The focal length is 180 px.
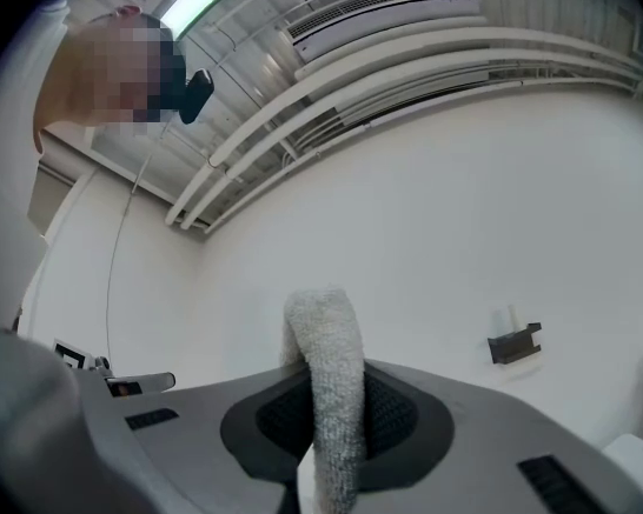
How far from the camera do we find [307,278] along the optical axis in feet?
3.38

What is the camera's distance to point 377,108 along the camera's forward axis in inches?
45.56

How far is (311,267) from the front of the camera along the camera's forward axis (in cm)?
104.8

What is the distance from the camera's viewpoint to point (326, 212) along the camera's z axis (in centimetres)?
116.1

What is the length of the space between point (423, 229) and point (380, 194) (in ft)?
1.15

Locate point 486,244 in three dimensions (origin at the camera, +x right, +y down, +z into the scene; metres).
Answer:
(0.718, -0.070, 0.589)

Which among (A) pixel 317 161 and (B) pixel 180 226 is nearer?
(A) pixel 317 161

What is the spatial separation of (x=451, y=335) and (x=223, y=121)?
2309 millimetres

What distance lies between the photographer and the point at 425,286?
67.7 centimetres

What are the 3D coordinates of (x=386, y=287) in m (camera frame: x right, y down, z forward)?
(0.298, 0.139, 0.767)

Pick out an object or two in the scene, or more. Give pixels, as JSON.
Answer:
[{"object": "cloth", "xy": [324, 325]}]

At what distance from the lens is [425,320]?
2.052 ft

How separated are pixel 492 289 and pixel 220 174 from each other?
7.993 ft

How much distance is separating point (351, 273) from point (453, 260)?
19.31 inches

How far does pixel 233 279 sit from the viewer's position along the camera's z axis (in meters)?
1.46

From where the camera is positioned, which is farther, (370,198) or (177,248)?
(177,248)

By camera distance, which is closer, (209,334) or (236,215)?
(209,334)

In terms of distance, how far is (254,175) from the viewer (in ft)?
6.57
